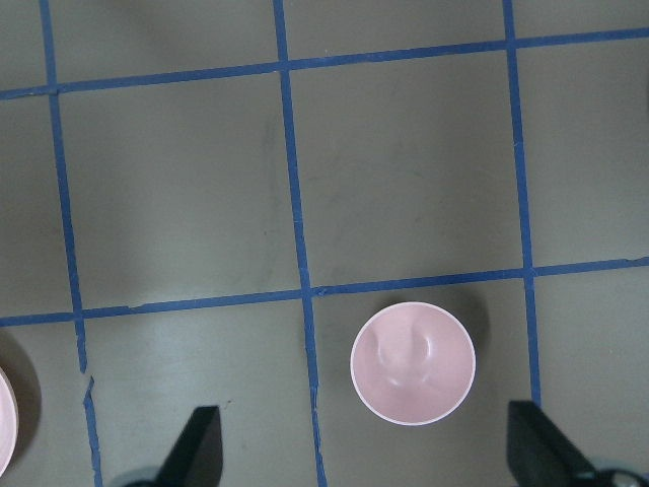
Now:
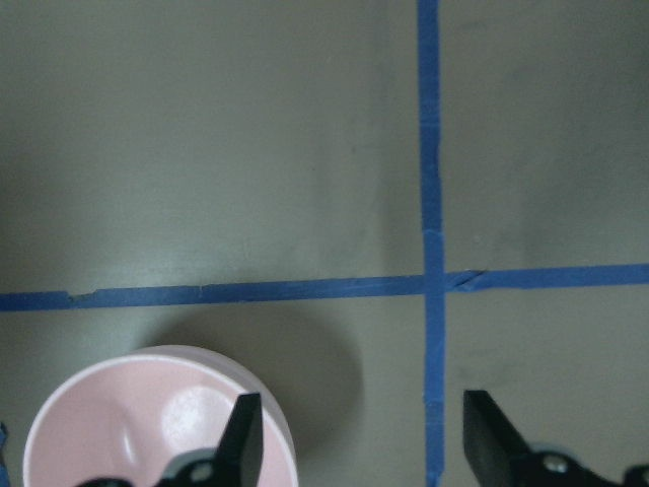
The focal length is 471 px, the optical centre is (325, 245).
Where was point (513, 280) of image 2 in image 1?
[341, 289]
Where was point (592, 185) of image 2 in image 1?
[372, 244]
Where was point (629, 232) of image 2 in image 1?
[391, 265]
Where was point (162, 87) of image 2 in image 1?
[175, 208]
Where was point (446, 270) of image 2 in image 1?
[311, 286]
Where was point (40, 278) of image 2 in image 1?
[114, 301]
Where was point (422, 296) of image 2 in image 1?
[301, 299]
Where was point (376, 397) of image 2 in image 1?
[282, 350]
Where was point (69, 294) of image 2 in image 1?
[129, 308]
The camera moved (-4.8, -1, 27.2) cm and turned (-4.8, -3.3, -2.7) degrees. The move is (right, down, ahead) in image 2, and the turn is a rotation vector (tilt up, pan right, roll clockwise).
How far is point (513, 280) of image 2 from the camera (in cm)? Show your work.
Same point in image 1: (341, 289)
Lens distortion: small
With the camera's turn undone = (341, 289) rotated by (4.8, 3.3, 2.7) degrees = (367, 251)
Parallax in x = 367 - 513 = -146 px
Pixels from centre = 367 - 325 = 42 px
Depth = (focal length * move right - pixels from centre * move ahead) / parallax = (471 * (-4.8) - 42 * 27.2) / (-146) = (-2260.8 - 1142.4) / (-146) = -3403.2 / (-146) = 23.3 cm
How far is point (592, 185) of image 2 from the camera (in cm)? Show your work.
Same point in image 1: (372, 244)
Lens distortion: small
With the camera's turn undone = (372, 244) rotated by (4.8, 3.3, 2.7) degrees = (401, 207)
Parallax in x = 401 - 592 = -191 px
Pixels from centre = 401 - 325 = 76 px
Depth = (focal length * move right - pixels from centre * move ahead) / parallax = (471 * (-4.8) - 76 * 27.2) / (-191) = (-2260.8 - 2067.2) / (-191) = -4328 / (-191) = 22.7 cm
